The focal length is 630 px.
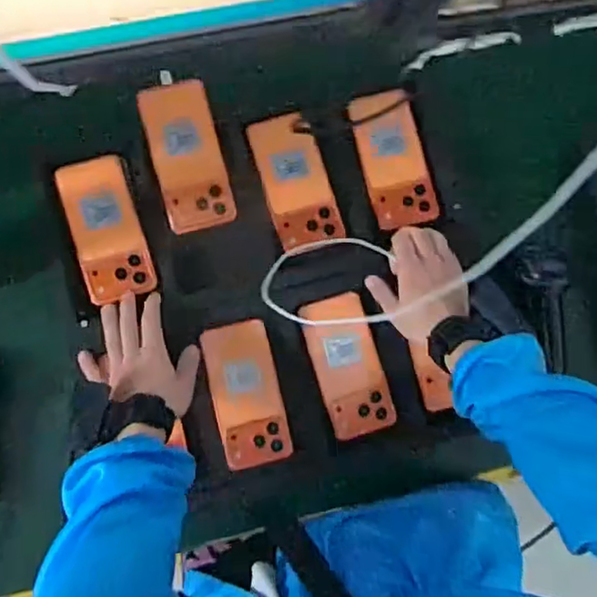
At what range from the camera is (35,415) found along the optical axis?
0.75 meters

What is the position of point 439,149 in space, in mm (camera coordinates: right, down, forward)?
(167, -177, 749)

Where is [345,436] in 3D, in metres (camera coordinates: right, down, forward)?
(0.054, 0.160, 0.733)

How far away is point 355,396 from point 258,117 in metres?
0.35

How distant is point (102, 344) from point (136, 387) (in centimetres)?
10.8

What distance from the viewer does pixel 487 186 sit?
28.54 inches

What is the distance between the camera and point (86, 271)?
71.9 cm

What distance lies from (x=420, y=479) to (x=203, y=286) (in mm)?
337

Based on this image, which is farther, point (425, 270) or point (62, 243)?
point (62, 243)

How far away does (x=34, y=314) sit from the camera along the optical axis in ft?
2.49

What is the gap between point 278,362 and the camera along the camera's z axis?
0.74m

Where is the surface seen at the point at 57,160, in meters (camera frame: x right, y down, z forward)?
(-0.280, -0.160, 0.733)

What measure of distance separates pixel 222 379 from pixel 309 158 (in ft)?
0.92

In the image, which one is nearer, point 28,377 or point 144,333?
point 144,333

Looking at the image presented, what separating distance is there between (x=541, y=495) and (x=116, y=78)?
602 mm

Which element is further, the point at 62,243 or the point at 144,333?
the point at 62,243

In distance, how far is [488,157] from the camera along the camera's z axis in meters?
0.72

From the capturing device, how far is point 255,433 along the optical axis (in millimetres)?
726

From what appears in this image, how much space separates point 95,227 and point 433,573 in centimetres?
51.2

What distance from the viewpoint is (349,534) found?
644 mm

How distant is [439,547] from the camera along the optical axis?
62.4cm
